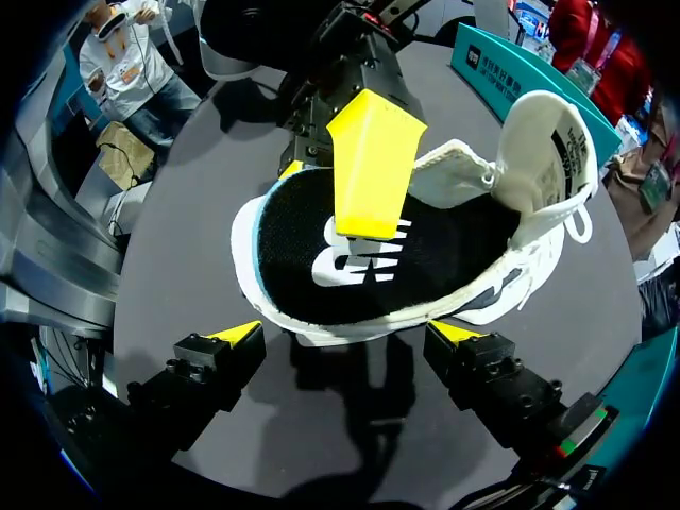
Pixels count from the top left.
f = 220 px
Pixel (226, 207) is farther from the camera than pixel (384, 418) by 3.4 in.
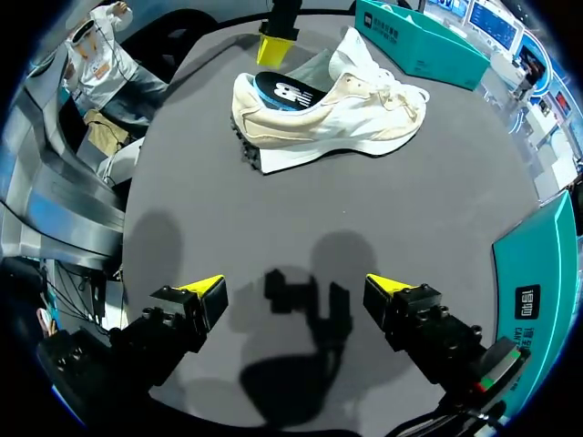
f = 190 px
Pixel (147, 139) is farther from the camera than pixel (347, 86) by 5.9 in.
